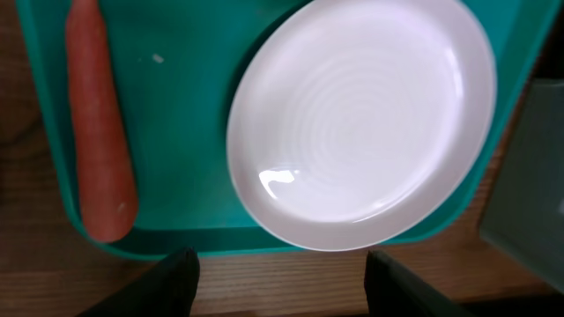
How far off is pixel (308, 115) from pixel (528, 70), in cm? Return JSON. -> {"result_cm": 15.9}
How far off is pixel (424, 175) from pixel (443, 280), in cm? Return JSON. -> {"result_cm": 16.2}
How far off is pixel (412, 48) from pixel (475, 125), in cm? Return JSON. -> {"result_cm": 7.8}
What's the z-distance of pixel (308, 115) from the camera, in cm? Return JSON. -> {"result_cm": 19.2}
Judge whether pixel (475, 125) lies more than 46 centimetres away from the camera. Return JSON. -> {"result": false}
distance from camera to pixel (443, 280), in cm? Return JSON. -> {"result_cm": 31.6}
